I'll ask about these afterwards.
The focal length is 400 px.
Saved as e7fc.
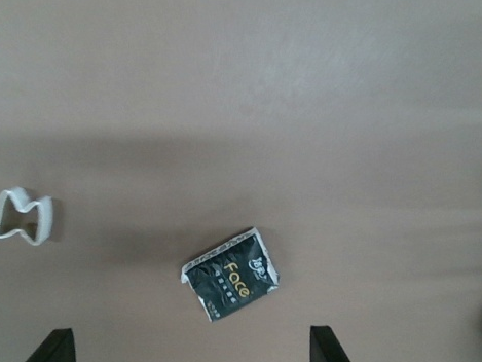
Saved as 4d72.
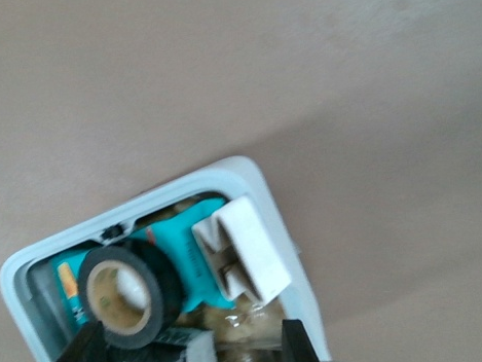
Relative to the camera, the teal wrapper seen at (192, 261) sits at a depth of 0.21 meters.
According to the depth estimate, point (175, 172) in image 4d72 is 0.30 meters from the camera.
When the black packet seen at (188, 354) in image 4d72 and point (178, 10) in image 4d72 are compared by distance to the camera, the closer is the black packet seen at (188, 354) in image 4d72.
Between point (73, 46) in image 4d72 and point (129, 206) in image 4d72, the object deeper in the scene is point (73, 46) in image 4d72.
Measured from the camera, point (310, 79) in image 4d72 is 0.28 meters away.
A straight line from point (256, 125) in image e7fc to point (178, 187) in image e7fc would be 0.09 meters long.
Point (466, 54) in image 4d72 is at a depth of 0.27 meters.
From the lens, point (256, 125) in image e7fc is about 0.33 meters away.
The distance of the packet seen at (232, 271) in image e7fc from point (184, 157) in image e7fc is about 0.11 meters.
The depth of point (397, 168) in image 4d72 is 0.29 meters.
